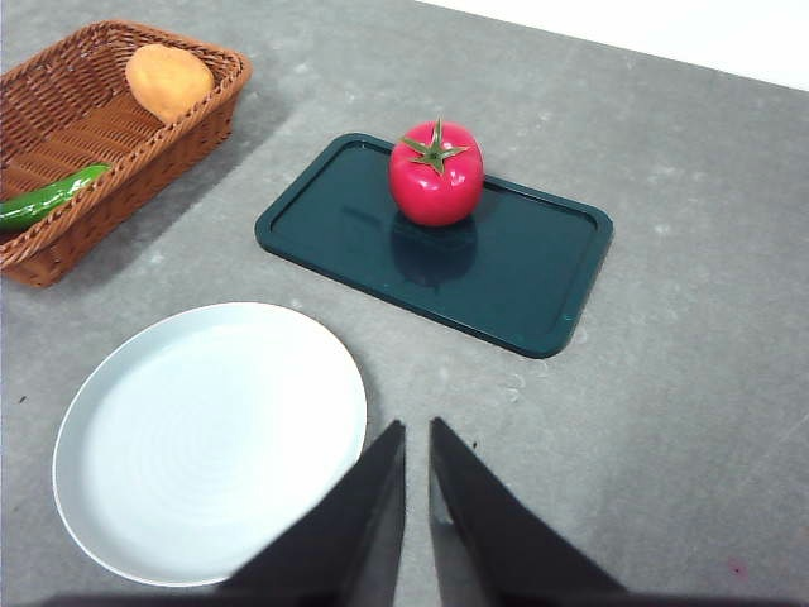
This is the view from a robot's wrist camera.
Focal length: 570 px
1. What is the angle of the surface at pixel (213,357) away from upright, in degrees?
Roughly 88 degrees
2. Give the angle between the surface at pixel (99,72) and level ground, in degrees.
Roughly 72 degrees
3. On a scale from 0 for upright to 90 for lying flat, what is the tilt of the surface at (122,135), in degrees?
Roughly 89 degrees
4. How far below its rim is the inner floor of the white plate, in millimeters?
Roughly 14 mm
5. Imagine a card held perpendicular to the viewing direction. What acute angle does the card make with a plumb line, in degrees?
Roughly 52 degrees
